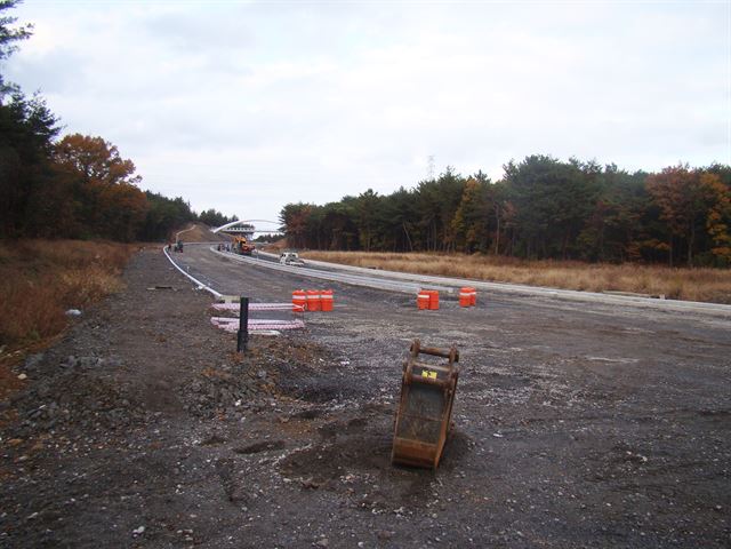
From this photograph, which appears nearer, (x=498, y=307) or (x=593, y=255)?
(x=498, y=307)

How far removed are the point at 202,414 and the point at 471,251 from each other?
238ft

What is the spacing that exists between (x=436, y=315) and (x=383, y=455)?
42.5 feet

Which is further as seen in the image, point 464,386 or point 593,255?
point 593,255

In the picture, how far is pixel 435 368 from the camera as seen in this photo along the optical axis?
16.4 ft

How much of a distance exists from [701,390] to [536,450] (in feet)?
14.6

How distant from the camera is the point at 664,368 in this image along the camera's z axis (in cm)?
1003

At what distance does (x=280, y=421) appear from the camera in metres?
6.49

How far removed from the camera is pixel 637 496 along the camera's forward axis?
15.5 ft

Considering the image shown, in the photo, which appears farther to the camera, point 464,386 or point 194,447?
point 464,386

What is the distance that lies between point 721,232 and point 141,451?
5306 cm

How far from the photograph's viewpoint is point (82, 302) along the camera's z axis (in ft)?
53.3

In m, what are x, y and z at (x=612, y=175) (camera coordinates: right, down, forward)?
(28.78, -11.50, 61.47)

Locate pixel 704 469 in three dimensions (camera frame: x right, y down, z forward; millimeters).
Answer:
(3431, 1973, 5352)

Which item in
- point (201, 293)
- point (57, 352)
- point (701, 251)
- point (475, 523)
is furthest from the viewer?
point (701, 251)

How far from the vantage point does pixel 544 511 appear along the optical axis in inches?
173

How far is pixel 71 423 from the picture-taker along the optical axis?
6012 mm

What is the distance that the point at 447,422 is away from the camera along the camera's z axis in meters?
5.21

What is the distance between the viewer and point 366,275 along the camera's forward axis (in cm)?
4091

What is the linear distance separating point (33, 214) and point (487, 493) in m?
43.2

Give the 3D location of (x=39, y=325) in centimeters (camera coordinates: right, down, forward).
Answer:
(-650, 101, 1053)

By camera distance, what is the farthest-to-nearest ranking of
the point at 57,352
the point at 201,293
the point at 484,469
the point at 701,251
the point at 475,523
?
the point at 701,251
the point at 201,293
the point at 57,352
the point at 484,469
the point at 475,523

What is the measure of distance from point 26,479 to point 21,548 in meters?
1.22
